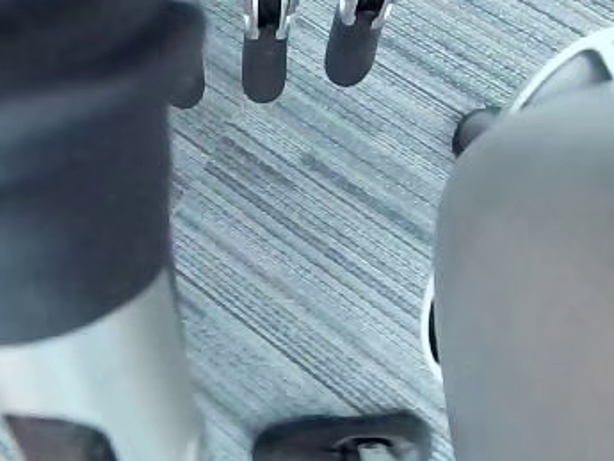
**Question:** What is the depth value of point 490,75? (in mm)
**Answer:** ~572 mm.

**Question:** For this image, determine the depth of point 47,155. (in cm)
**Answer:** ~3.9 cm.

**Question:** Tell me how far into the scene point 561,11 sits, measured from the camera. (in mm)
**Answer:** ~564 mm.

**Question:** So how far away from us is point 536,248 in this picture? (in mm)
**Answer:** ~147 mm.

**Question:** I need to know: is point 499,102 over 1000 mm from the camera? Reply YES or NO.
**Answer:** NO.

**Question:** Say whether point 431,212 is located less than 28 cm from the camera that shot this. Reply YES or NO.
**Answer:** NO.

